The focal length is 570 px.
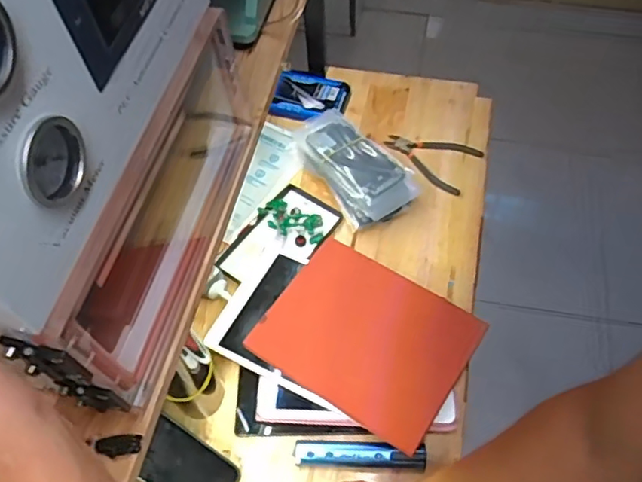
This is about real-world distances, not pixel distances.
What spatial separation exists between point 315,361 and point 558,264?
69.40 inches

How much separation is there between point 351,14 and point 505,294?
4.185 feet

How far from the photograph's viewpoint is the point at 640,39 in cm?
168.8

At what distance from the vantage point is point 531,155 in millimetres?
1778

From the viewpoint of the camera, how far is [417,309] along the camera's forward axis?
736mm

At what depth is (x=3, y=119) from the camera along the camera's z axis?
252 mm

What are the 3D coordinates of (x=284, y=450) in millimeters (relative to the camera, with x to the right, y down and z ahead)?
(-43, 250, 675)

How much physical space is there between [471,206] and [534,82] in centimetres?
145.8

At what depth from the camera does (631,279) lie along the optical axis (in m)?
2.14

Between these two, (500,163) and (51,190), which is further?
(500,163)

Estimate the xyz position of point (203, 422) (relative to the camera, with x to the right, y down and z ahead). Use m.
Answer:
(-0.147, 0.227, 0.710)

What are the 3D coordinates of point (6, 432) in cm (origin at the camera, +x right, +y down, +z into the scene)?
(-13.3, 8.1, 24.3)

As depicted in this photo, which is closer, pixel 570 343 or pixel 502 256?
pixel 570 343

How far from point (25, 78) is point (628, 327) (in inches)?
55.64

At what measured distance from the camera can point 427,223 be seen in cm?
83.5

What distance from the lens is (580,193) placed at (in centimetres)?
191.1

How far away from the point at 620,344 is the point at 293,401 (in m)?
0.96

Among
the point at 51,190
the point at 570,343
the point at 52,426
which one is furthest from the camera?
the point at 570,343

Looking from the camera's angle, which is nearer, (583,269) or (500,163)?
(500,163)

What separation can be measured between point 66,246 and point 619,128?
70.26 inches

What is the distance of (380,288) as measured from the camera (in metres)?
0.75

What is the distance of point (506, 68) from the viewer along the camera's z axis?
6.847 feet

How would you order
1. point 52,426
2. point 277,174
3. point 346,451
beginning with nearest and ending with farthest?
point 52,426 < point 346,451 < point 277,174
